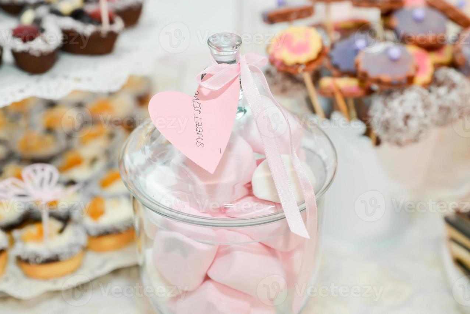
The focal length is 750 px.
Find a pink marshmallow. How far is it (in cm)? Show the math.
Location: (220, 179)
Opposite edges: (179, 190), (255, 159)
Apparent size = √((255 − 179)² + (190 − 159)²) = 82 px
Real size ≈ 5.4 cm
Depth = focal length × real size / apparent size = 750 × 5.4 / 82 = 49.4 cm
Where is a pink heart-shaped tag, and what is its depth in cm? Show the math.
Location: (197, 121)
Opposite edges: (149, 114), (232, 125)
Apparent size = √((232 − 149)² + (125 − 114)²) = 84 px
Real size ≈ 5.4 cm
Depth = focal length × real size / apparent size = 750 × 5.4 / 84 = 48.2 cm
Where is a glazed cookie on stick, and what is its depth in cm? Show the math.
Location: (387, 66)
Opposite edges: (355, 63), (417, 68)
Apparent size = √((417 − 355)² + (68 − 63)²) = 62 px
Real size ≈ 4.8 cm
Depth = focal length × real size / apparent size = 750 × 4.8 / 62 = 58.1 cm
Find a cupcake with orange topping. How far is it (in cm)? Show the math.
Location: (50, 249)
Opposite edges: (13, 254), (86, 243)
Apparent size = √((86 − 13)² + (254 − 243)²) = 74 px
Real size ≈ 6.1 cm
Depth = focal length × real size / apparent size = 750 × 6.1 / 74 = 61.8 cm
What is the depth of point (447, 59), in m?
0.64
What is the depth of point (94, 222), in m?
0.64
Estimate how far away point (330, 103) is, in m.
0.64
